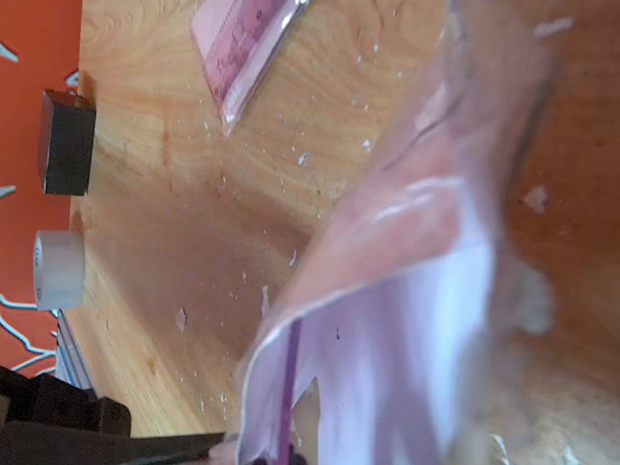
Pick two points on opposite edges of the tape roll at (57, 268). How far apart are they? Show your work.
Actual span: about 9.5 cm
Opposite edges: (59, 230), (59, 310)
Apparent span = 310 - 230 = 80 px
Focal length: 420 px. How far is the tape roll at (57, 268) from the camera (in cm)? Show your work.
Depth = focal length * actual span / apparent span = 420 * 9.5 / 80 = 49.9 cm
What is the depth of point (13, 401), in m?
0.160
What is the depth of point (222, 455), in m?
0.131
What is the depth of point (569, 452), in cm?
11.0
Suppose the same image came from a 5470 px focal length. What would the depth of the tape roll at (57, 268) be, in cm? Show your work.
Depth = focal length * actual span / apparent span = 5470 * 9.5 / 80 = 649.6 cm
